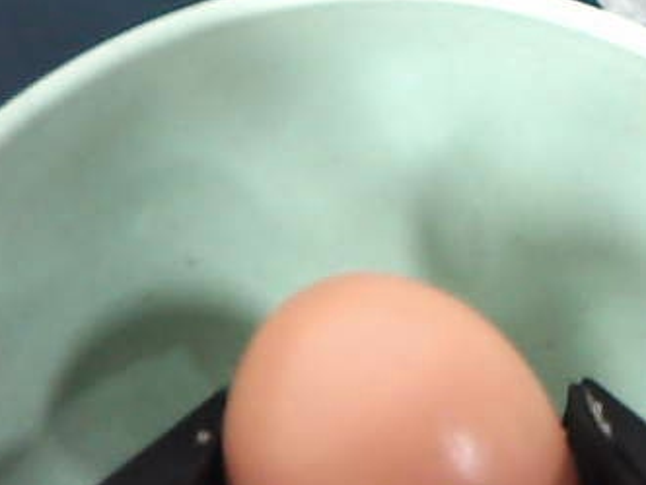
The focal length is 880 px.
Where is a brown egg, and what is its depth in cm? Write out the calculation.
Location: (401, 476)
Endpoints: (228, 470), (573, 470)
Size in the image = 573 - 228 = 345 px
Physical size ≈ 4.2 cm
Depth = focal length · physical size / size in the image = 880 · 4.2 / 345 = 10.7 cm
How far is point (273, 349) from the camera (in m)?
0.112
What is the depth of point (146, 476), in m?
0.098
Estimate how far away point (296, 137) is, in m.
0.130
